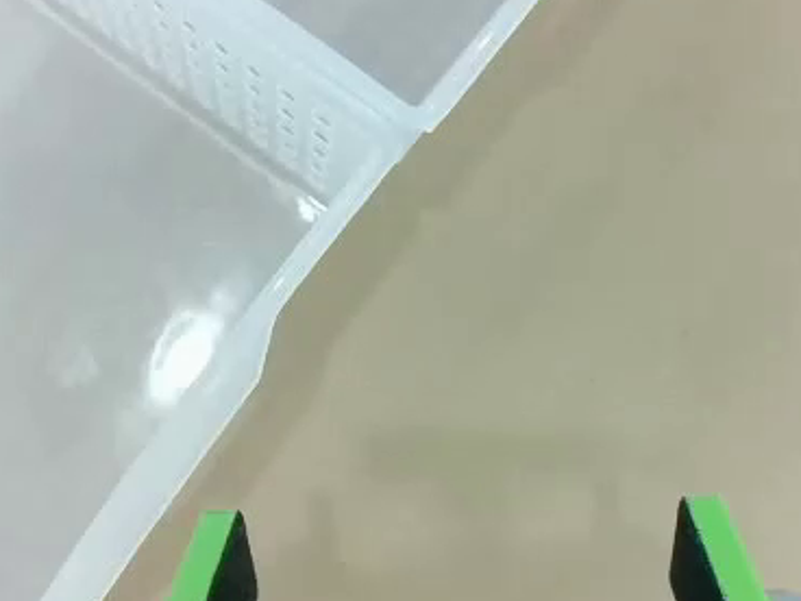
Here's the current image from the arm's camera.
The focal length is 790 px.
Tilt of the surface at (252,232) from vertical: 89 deg
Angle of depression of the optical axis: 81 deg
